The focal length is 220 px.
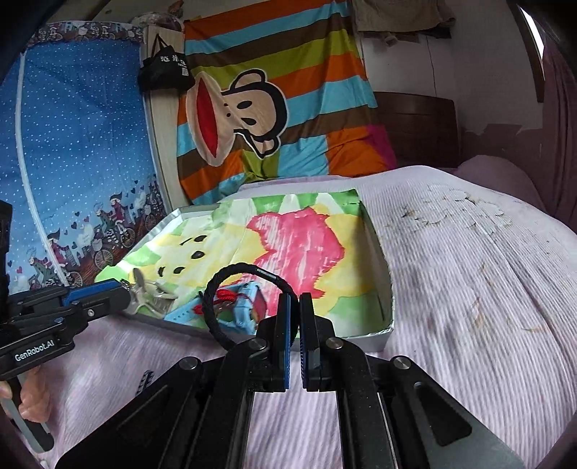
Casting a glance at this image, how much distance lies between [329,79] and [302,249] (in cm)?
131.8

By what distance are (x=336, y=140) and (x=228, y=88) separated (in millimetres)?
807

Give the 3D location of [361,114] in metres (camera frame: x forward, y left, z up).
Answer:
(1.138, -0.438, 0.785)

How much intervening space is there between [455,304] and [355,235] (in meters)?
0.17

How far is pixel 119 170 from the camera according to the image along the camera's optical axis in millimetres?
754

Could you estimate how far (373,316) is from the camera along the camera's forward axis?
7.51 inches

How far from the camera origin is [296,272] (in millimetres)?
263

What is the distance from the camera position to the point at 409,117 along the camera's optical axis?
116.5 cm

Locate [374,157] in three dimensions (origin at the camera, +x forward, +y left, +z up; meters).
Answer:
(1.050, -0.448, 0.453)

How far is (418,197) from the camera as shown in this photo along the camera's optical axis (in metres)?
0.32

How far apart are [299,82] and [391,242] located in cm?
136.8

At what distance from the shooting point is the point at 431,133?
3.817ft

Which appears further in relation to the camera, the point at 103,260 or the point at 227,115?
the point at 227,115

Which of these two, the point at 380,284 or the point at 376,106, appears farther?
the point at 376,106

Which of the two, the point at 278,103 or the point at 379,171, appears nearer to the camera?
the point at 379,171

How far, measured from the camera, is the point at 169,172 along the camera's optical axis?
1.18 meters

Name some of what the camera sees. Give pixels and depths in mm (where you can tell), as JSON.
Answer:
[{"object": "bracelet", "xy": [231, 285]}, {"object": "hair clip", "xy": [144, 289], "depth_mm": 190}, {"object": "watch", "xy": [238, 310], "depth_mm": 171}]

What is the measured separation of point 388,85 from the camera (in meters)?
1.13
